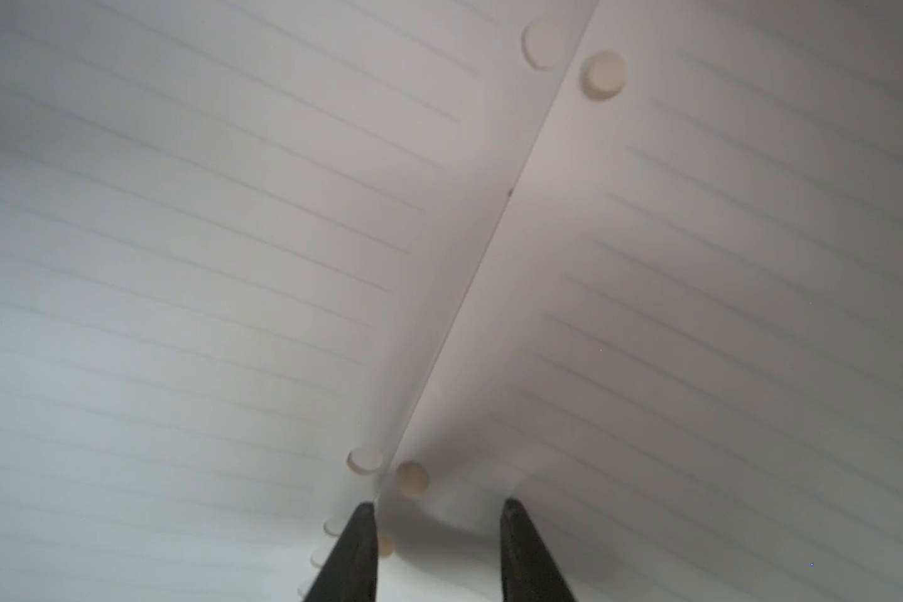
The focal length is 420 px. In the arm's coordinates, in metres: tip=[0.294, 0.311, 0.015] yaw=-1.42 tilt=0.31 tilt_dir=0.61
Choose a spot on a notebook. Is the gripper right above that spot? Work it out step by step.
Notebook: at (120, 245)
Going straight down, the gripper lands at: (453, 524)
Error right in the picture ≈ -0.069 m
Error up in the picture ≈ 0.060 m
Picture right, in the arm's axes = (cos(yaw), sin(yaw)) = (cos(-1.42), sin(-1.42)) = (0.150, -0.989)
Picture up, in the arm's axes = (-sin(yaw), cos(yaw)) = (0.989, 0.150)
Move = error right * picture right + error up * picture up = -0.069 * (0.150, -0.989) + 0.060 * (0.989, 0.150) = (0.049, 0.077) m
Target = tip + move = (0.294, 0.311) + (0.049, 0.077) = (0.343, 0.388) m
Length of the move = sqrt(0.049^2 + 0.077^2) = 0.091 m
Lined up (within 0.02 m)? 0.091 >= 0.02, so no
